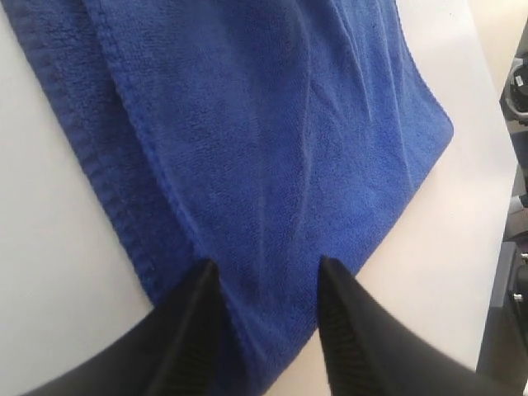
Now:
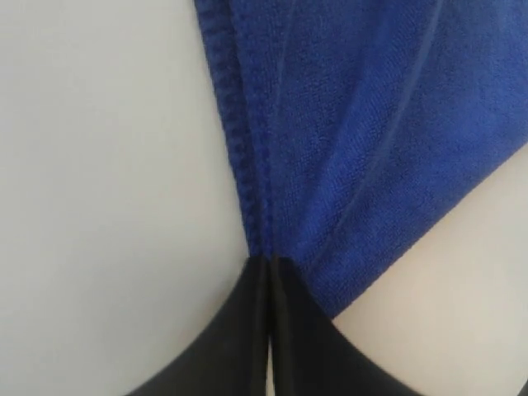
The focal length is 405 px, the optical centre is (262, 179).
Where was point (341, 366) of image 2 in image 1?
on the gripper
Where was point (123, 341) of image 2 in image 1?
out of view
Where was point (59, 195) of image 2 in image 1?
out of view
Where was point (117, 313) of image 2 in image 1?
out of view
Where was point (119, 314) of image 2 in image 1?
out of view
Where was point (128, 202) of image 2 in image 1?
out of view
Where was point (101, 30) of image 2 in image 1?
out of view
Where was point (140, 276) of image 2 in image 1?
out of view
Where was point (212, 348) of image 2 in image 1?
on the gripper
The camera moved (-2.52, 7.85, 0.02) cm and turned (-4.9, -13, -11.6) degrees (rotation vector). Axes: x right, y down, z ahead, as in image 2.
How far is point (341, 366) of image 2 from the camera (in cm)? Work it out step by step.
Same point in image 1: it moves with the camera, so can't triangulate
Estimated depth ≈ 6.6 cm
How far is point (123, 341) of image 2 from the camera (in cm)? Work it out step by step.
Same point in image 1: out of view, so can't triangulate
Estimated depth ≈ 10.4 cm
